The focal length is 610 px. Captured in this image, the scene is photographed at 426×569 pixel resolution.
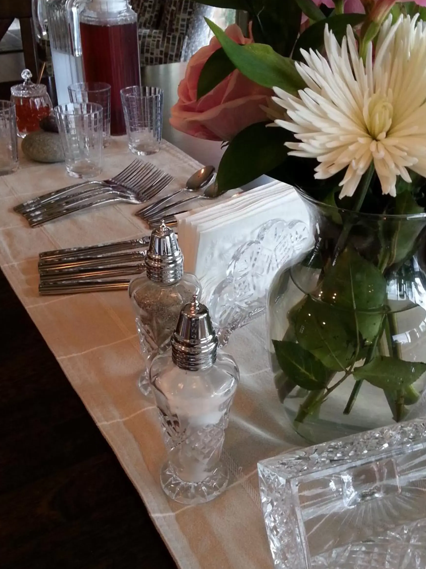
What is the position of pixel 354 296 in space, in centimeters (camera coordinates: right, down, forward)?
(9, 1, 37)

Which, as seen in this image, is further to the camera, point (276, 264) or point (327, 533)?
point (276, 264)

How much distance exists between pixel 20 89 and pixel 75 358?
0.63 metres

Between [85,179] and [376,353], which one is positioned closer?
[376,353]

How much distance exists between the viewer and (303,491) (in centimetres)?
37

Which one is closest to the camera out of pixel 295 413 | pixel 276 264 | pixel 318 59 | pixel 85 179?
pixel 318 59

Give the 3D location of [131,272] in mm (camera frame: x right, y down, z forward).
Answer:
(-87, -13, 651)

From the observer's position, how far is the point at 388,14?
303 mm

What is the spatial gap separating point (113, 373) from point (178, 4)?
2.45 metres

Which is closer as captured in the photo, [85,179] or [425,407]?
[425,407]

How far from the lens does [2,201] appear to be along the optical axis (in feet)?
2.66

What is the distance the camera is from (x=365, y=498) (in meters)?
0.38

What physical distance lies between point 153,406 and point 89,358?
0.09 metres

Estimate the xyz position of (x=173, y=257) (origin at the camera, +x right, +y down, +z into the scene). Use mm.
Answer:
(-29, -21, 461)

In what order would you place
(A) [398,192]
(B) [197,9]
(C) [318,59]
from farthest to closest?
(B) [197,9] → (A) [398,192] → (C) [318,59]

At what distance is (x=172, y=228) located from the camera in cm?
68

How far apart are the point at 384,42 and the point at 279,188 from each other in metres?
0.32

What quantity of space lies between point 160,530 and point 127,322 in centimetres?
24

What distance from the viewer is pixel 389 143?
0.92ft

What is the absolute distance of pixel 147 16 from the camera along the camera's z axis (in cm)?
286

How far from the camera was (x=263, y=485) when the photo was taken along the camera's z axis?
38 centimetres

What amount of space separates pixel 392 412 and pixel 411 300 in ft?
0.27

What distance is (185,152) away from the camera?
0.96 m
